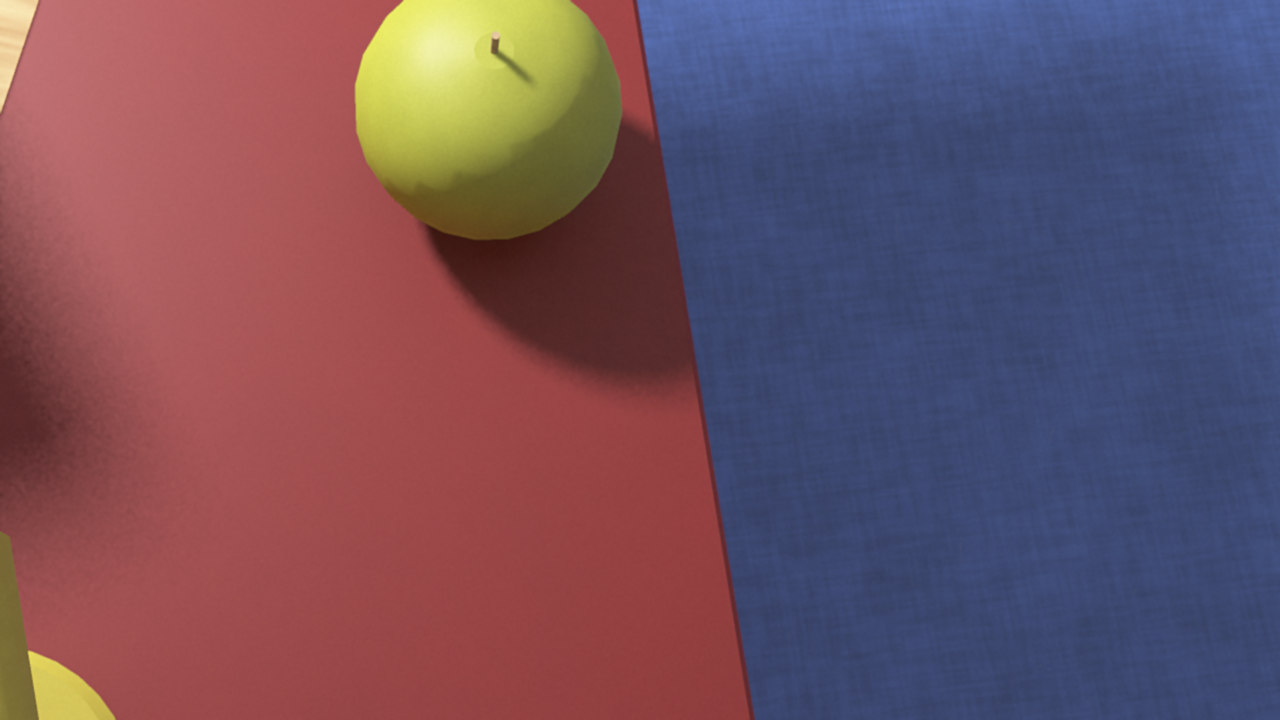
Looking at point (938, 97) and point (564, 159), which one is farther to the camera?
point (938, 97)

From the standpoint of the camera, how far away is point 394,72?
2.323 ft

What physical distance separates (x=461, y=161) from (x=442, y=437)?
3.65 inches

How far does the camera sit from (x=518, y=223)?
72.4 cm

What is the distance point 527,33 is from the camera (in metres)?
0.707

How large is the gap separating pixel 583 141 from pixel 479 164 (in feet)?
0.110

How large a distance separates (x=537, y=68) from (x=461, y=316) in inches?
3.69

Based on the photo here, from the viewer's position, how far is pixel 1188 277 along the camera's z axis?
64.16 inches

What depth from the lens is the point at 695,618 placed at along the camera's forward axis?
2.398 ft

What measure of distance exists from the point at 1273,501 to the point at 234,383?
1.011 meters

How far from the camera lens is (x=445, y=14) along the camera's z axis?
2.326 feet

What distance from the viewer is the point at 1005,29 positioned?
66.11 inches

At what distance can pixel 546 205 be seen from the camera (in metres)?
0.720

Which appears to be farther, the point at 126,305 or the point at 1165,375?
the point at 1165,375

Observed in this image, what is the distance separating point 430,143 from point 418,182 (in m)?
0.015

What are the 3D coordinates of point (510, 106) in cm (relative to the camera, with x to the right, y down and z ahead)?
(-3.9, -7.6, 70.0)

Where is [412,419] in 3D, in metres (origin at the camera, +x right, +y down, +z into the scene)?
(-0.072, 0.019, 0.743)

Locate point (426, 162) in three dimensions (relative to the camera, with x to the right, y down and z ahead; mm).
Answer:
(-64, -59, 706)

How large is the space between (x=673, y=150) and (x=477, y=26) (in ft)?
3.015

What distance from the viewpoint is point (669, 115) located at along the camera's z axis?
1629 millimetres
